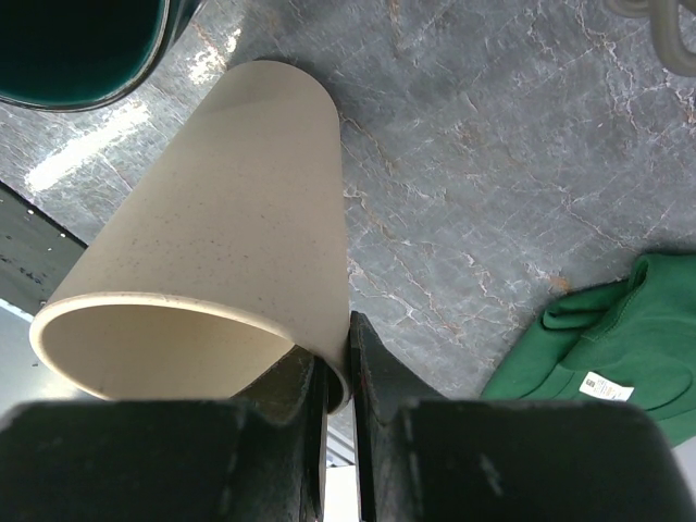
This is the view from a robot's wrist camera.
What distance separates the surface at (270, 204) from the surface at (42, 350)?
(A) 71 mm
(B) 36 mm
(A)

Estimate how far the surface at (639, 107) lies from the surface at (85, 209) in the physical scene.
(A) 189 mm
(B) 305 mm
(B)

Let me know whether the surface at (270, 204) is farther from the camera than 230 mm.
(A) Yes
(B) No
(B)

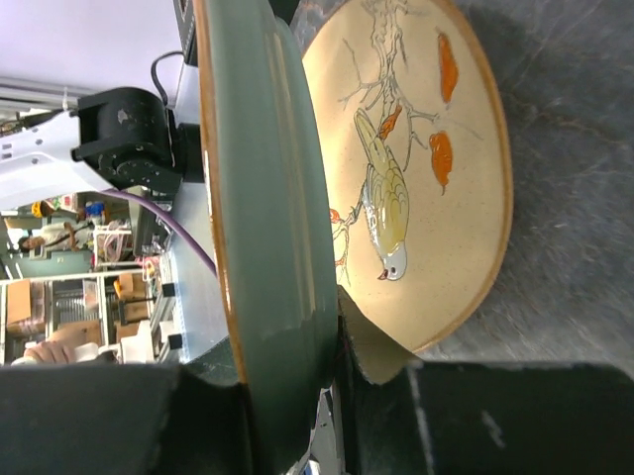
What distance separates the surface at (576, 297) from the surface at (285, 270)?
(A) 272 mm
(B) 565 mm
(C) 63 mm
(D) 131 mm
(D)

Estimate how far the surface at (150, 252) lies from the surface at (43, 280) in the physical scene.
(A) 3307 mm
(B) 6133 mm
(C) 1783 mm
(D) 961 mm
(A)

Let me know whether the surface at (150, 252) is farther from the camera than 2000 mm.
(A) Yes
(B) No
(B)

